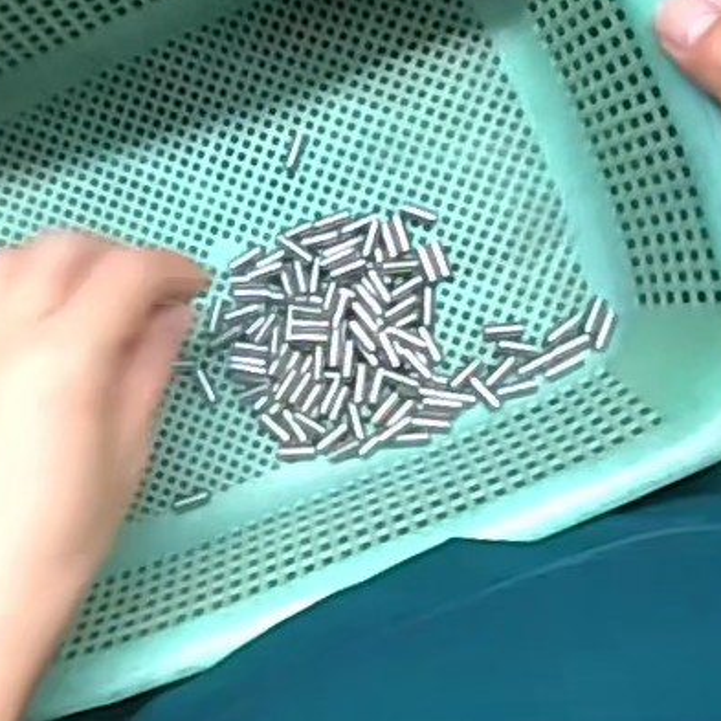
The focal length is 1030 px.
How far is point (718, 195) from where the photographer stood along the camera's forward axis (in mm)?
301

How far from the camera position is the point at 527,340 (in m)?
0.369

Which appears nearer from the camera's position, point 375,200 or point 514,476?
point 514,476

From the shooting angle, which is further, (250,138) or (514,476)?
(250,138)

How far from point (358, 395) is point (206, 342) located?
58mm

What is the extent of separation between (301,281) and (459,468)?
85 mm

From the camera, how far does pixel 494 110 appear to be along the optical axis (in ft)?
1.195

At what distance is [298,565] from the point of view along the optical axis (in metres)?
0.323

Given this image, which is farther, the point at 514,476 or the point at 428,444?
the point at 428,444

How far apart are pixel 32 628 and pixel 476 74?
0.233 meters

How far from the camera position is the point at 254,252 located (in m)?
0.373

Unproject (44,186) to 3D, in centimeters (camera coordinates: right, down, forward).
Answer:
(-11.7, -6.4, 36.7)

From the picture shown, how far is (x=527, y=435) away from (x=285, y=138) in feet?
0.437

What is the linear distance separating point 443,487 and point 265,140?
138mm

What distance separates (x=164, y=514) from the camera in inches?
14.70

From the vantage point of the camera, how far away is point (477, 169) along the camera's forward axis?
1.206 feet

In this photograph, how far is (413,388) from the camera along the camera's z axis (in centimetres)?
36.7

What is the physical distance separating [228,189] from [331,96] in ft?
0.164

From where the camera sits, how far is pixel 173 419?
0.374 meters

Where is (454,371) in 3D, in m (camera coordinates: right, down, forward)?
(0.032, 0.003, 0.370)

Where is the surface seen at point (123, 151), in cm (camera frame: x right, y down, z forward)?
(-8.7, -7.7, 36.8)
